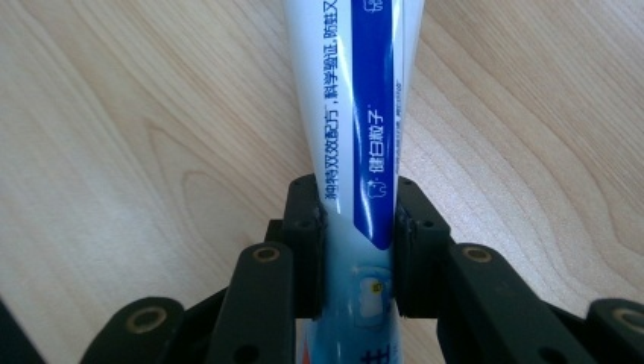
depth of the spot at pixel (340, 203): 0.082 m.
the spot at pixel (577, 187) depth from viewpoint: 0.144 m.
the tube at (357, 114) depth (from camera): 0.079 m.
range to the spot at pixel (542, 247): 0.142 m.
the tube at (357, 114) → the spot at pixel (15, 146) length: 0.169 m.
